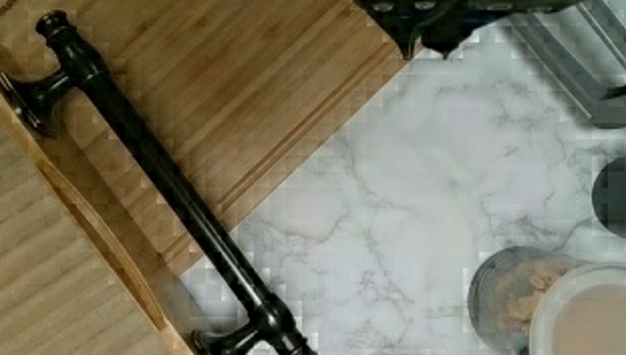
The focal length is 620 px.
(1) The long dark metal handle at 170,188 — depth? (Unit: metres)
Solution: 0.446 metres.
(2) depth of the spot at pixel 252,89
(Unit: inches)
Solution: 20.3 inches.
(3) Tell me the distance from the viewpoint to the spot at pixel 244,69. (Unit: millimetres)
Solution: 515 millimetres.
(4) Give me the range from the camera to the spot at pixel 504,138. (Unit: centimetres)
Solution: 53.3 centimetres.
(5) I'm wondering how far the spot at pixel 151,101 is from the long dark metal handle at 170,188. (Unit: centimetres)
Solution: 10.1 centimetres.
